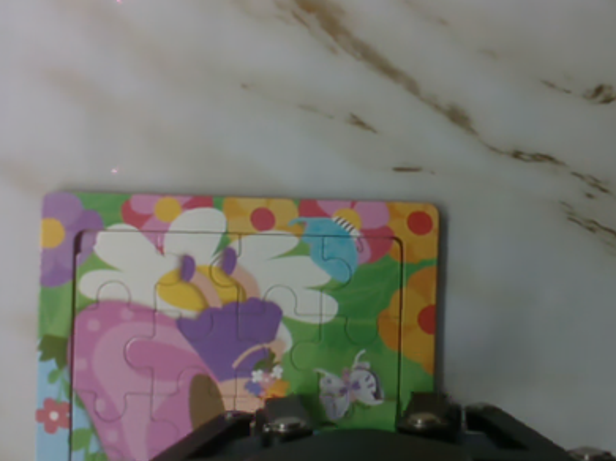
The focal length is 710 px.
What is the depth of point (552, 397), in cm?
26.7
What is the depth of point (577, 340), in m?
0.267
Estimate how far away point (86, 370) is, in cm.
26.8
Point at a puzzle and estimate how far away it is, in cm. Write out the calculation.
Location: (228, 302)
Endpoints: (38, 344), (433, 353)
Size in pixels = √((433 - 38)² + (353 - 344)²) = 395 px
Actual size ≈ 14.7 cm
Distance = focal length · actual size / size in pixels = 710 · 14.7 / 395 = 26.4 cm
